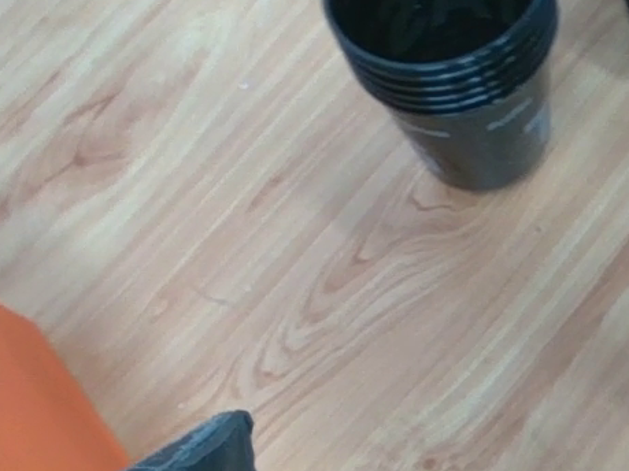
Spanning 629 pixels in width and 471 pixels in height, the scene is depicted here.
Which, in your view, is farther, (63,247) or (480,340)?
(63,247)

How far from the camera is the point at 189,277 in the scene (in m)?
0.475

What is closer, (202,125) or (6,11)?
(202,125)

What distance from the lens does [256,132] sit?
0.501m

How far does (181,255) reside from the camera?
0.483m

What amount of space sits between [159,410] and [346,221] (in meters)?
0.130

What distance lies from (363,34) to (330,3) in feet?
0.102

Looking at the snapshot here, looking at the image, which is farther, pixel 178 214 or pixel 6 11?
pixel 6 11

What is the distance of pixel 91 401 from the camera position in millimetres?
462

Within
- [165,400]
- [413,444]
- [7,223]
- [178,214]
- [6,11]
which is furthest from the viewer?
[6,11]

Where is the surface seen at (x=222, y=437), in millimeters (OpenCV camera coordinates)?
(-13, 30, 134)

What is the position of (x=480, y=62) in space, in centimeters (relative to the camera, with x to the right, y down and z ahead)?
(6.1, -6.3, 32.7)

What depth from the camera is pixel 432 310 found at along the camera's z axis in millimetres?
421

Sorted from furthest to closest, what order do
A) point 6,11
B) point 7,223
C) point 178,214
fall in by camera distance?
point 6,11, point 7,223, point 178,214

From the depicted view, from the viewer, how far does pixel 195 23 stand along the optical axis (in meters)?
0.550

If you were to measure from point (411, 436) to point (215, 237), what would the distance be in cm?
15.3

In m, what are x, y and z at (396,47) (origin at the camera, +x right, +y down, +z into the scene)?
(0.039, -0.084, 0.412)

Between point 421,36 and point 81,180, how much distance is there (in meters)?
0.215

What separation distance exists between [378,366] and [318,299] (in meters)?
0.049

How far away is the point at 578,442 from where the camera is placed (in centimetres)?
36.9

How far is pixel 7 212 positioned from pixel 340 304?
8.20 inches

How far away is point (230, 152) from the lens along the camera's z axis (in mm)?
501

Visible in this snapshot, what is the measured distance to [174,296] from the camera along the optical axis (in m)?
0.473
